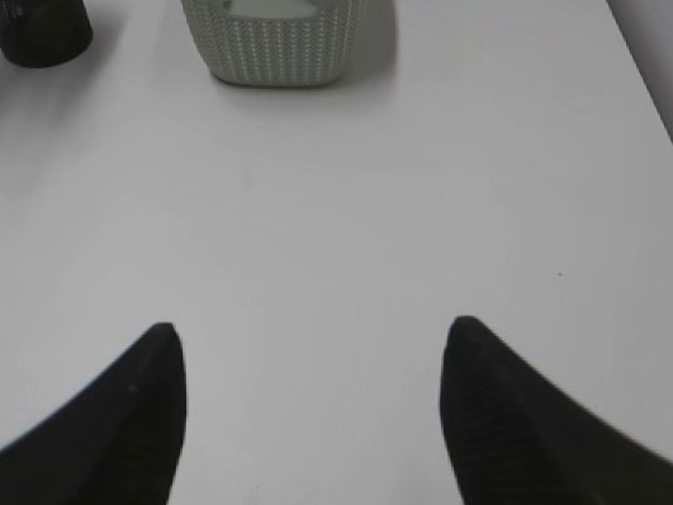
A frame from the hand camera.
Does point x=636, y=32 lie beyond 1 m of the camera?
nope
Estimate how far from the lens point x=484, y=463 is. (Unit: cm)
10.0 cm
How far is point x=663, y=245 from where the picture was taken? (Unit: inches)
16.3 in
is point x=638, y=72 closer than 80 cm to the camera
yep
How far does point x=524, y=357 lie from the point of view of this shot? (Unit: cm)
36.5 cm
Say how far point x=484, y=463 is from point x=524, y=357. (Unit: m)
0.280 m
